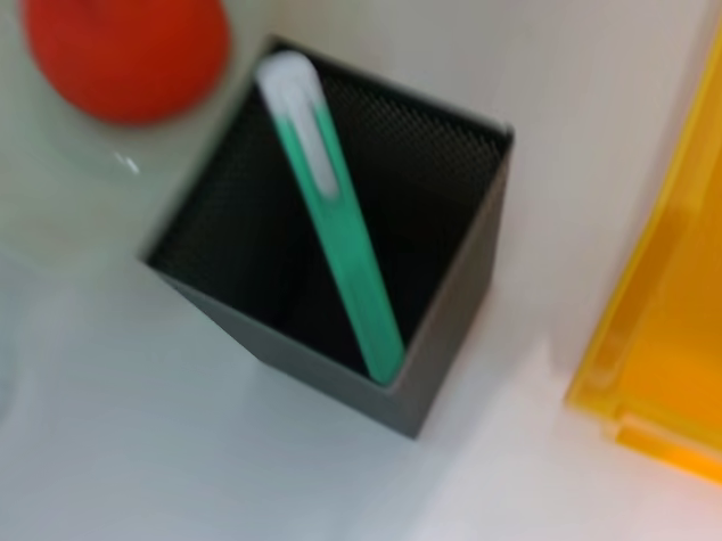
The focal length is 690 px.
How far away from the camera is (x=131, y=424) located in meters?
0.281

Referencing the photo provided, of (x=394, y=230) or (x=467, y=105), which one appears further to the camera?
(x=467, y=105)

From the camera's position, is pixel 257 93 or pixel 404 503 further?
pixel 404 503

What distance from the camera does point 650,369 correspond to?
0.847 feet

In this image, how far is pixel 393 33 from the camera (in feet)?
1.052

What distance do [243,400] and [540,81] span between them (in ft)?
0.611

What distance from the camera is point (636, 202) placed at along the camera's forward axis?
0.921 ft

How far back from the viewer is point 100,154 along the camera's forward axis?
0.316 meters

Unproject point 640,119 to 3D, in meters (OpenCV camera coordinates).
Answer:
(0.118, -0.064, 0.292)

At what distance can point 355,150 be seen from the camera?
217 mm

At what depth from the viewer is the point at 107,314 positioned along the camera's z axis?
0.974 ft

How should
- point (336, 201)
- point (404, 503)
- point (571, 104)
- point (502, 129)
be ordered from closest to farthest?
point (502, 129) → point (336, 201) → point (404, 503) → point (571, 104)

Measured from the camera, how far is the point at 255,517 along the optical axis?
10.32 inches

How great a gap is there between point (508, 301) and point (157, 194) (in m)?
0.160

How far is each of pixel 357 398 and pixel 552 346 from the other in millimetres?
90

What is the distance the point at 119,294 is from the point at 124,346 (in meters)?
0.024

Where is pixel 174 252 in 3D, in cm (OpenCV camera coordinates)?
(-4.9, -0.5, 18.4)
